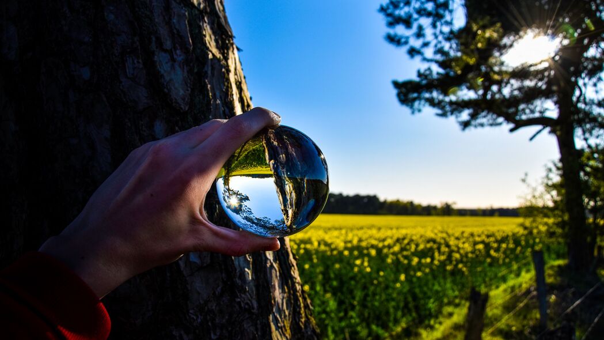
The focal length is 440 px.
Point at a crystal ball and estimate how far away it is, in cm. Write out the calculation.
Pixel: (274, 183)
Endpoints: (231, 218), (318, 147)
Apparent size = √((318 - 231)² + (218 - 147)²) = 112 px
True size ≈ 7.8 cm
Distance from the camera = focal length × true size / apparent size = 440 × 7.8 / 112 = 30.6 cm
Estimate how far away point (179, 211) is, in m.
0.290
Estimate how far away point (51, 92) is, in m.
0.329
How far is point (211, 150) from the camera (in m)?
0.291
